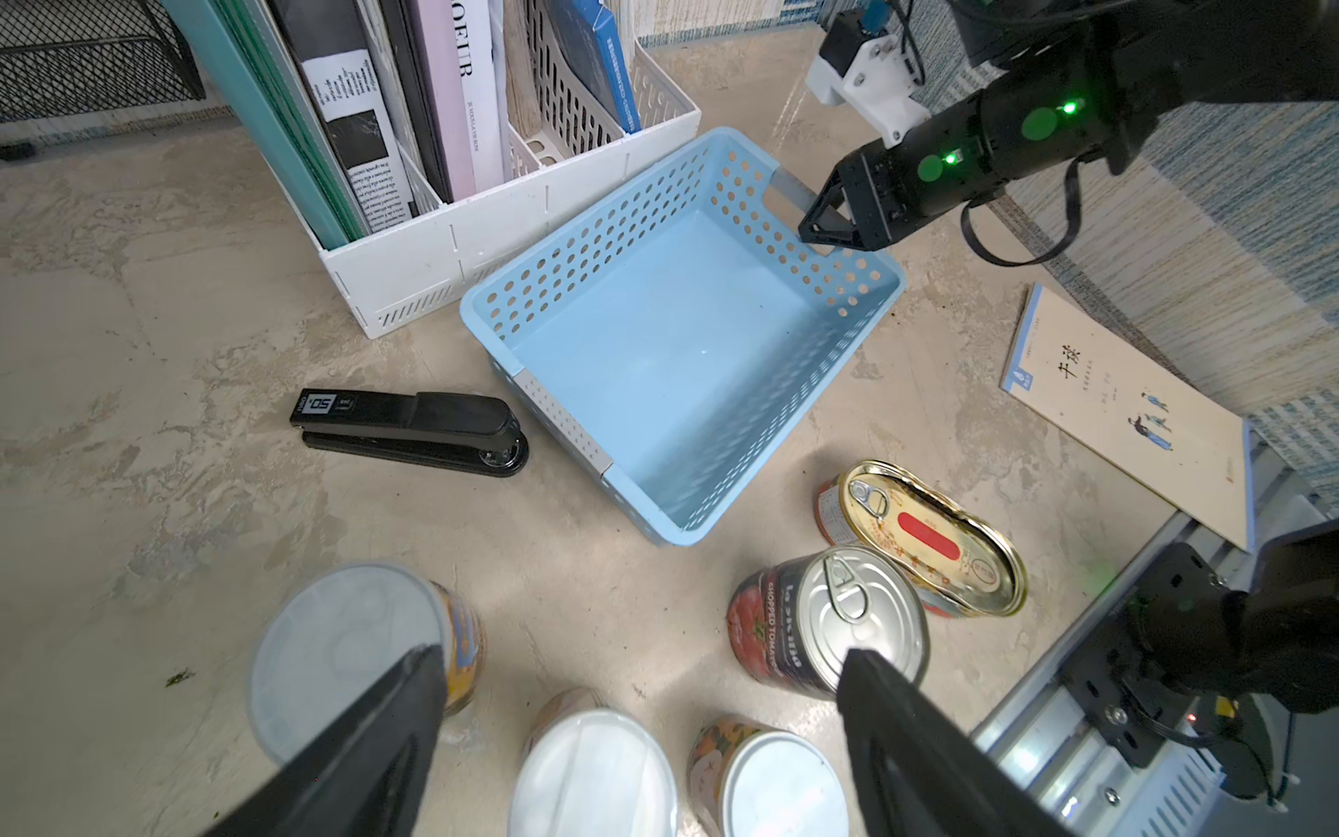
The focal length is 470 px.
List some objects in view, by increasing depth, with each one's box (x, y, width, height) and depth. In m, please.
1. round tin can: [507, 687, 172, 150]; 0.182 m
2. book: [164, 0, 204, 250]; 0.227 m
3. round tin can: [688, 715, 161, 122]; 0.232 m
4. round tin can: [727, 546, 202, 154]; 0.242 m
5. book: [379, 0, 74, 203]; 0.247 m
6. book: [412, 0, 65, 201]; 0.248 m
7. book: [356, 0, 83, 216]; 0.259 m
8. book: [271, 0, 142, 232]; 0.263 m
9. book: [451, 0, 53, 192]; 0.292 m
10. black stapler: [290, 389, 239, 88]; 0.294 m
11. book: [546, 0, 95, 134]; 0.313 m
12. round tin can: [815, 460, 212, 157]; 0.335 m
13. blue plastic basket: [461, 128, 444, 417]; 0.419 m
14. beige notebook: [1002, 284, 253, 267]; 0.480 m

